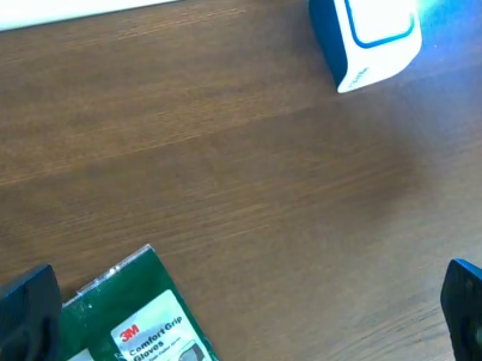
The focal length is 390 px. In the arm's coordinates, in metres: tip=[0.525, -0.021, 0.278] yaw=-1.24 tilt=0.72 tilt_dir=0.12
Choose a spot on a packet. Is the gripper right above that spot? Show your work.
Packet: pixel (126, 320)
Where the gripper would land: (196, 251)
Gap right in the image ≈ -0.059 m
Gap up in the image ≈ -0.059 m
Image right, in the arm's axes = (cos(yaw), sin(yaw)) = (cos(-1.24), sin(-1.24)) = (0.325, -0.946)
Image up, in the arm's axes = (-sin(yaw), cos(yaw)) = (0.946, 0.325)
Move = gap right * image right + gap up * image up = -0.059 * (0.325, -0.946) + (-0.059) * (0.946, 0.325) = (-0.075, 0.037) m
Target = tip + move = (0.525, -0.021) + (-0.075, 0.037) = (0.450, 0.016) m
Length of the move = sqrt((-0.075)^2 + 0.037^2) = 0.084 m
Lined up (within 0.02 m)? 0.084 >= 0.02, so no
